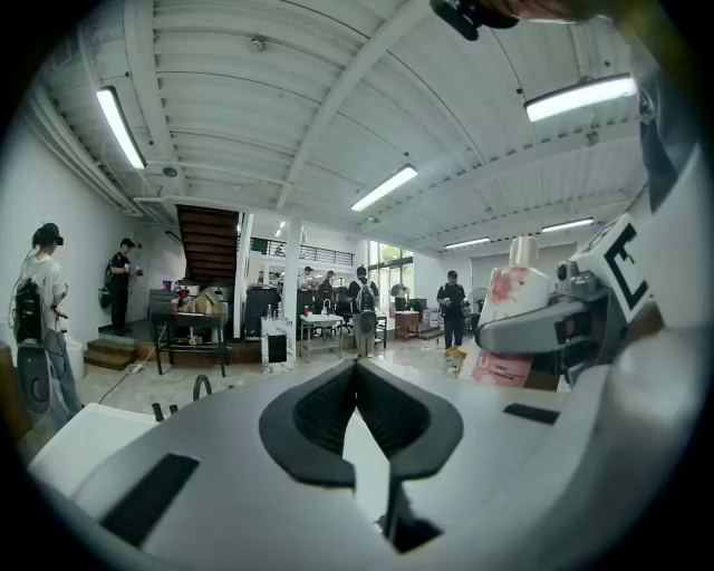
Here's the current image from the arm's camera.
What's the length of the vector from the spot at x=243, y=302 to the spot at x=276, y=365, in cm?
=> Best guess: 159.5cm.
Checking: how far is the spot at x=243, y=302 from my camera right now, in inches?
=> Depth: 120.9in.
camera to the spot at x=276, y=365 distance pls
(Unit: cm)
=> It's 228.6cm away.
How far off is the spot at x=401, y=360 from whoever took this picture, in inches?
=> Somewhere near 118.7in.
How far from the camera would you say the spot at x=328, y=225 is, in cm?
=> About 343.8cm from the camera.
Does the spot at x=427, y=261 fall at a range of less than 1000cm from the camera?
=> Yes.
